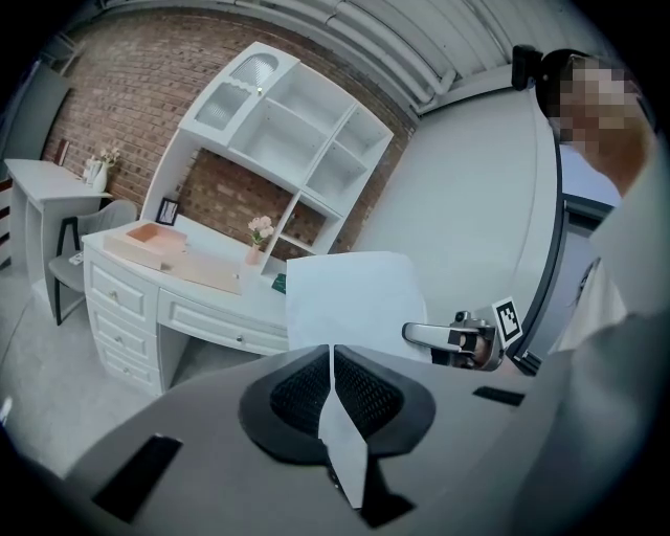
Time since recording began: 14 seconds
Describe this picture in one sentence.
A wide, tilted view from a gripper shows a room with white furniture against a brick wall, and a person with a blurred face at the right.
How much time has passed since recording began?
14 seconds
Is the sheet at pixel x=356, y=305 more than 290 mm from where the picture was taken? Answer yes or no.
No.
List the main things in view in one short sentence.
There are white desks, a shelf unit, a grey chair, flowers, a picture frame, a white sheet, a black-and-white marker, a gripper and a person.
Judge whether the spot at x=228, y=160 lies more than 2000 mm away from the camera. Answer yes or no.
No.
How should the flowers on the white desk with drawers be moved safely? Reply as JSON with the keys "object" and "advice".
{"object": "pink flowers in a vase", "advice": "Hold the vase gently around its body, keep it upright and avoid squeezing the petals."}
